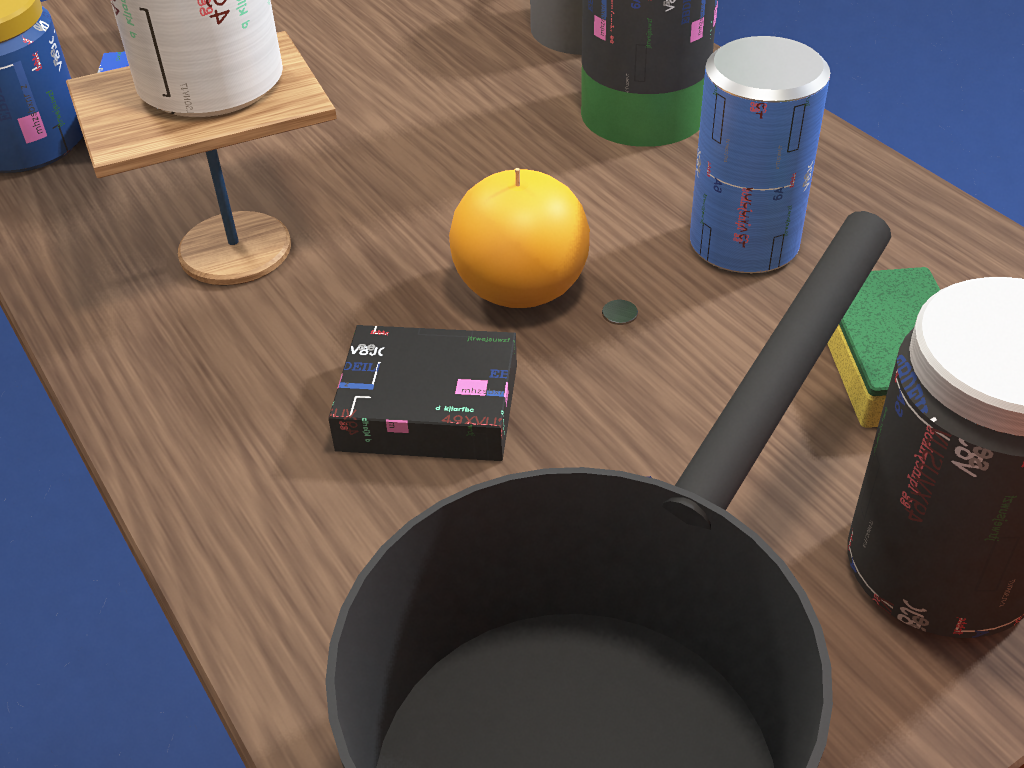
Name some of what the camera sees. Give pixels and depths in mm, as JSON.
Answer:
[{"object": "can", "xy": [756, 152], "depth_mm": 626}]

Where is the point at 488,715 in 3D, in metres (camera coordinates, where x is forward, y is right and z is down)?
(0.481, -0.010, 0.137)

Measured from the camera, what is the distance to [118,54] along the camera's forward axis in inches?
33.19

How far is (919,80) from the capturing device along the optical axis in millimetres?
2669

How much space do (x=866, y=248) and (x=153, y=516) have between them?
35.7 centimetres

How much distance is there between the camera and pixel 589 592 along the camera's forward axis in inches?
19.83

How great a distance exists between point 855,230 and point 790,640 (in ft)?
0.627

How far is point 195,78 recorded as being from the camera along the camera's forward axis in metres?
0.601

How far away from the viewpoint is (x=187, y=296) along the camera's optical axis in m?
0.689

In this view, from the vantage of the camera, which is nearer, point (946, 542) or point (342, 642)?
point (342, 642)

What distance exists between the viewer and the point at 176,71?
1.963 feet

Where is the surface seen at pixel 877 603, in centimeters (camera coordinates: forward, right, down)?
(51.1, 16.1, 9.6)

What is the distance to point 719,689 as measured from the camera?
486 mm

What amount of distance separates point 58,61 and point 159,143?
22.0cm

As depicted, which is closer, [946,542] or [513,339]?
[946,542]

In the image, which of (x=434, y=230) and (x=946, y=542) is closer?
(x=946, y=542)

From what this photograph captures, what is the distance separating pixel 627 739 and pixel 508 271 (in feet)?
0.858

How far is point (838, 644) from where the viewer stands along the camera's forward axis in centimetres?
50.5
